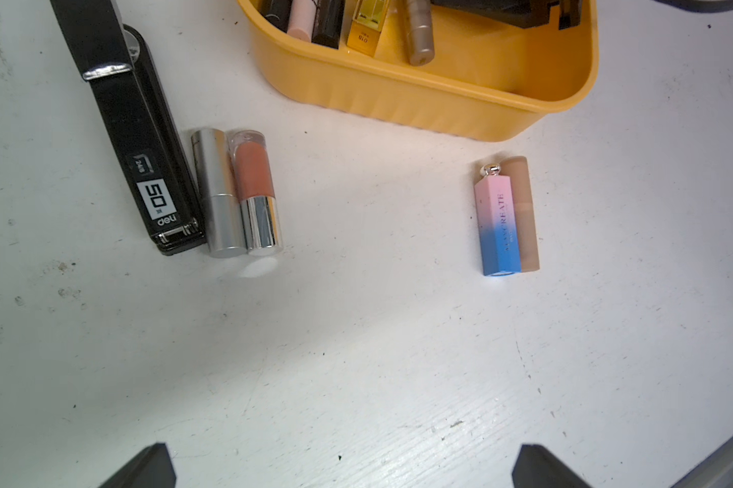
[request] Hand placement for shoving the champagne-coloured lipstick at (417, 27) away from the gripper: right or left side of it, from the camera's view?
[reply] left
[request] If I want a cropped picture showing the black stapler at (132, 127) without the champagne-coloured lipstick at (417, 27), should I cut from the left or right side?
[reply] right
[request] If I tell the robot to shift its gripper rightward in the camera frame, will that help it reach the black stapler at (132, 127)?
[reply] no
